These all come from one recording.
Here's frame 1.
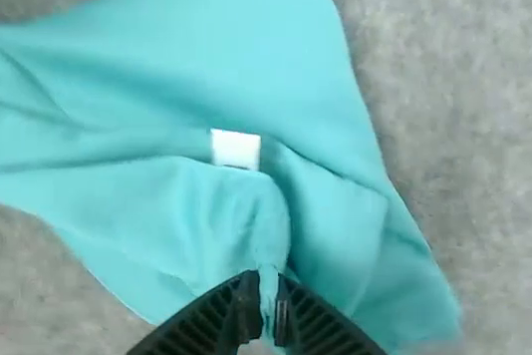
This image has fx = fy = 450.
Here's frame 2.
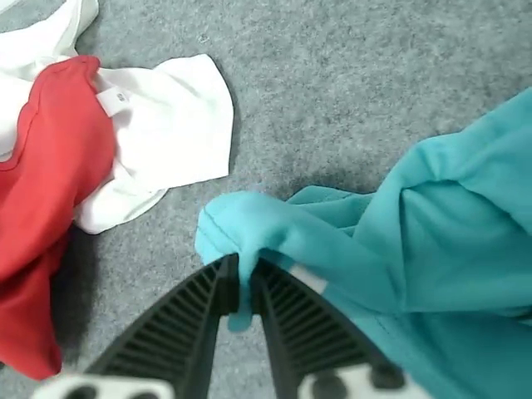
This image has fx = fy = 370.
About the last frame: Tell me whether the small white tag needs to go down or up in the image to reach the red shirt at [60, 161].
down
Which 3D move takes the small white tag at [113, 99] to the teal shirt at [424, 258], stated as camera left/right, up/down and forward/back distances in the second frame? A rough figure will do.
15 centimeters to the right; 8 centimeters down; 9 centimeters back
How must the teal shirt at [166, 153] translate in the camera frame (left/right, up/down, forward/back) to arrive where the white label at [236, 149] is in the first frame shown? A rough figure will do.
2 centimeters to the right; 0 centimeters up; 0 centimeters forward
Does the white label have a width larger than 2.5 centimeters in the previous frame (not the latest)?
no
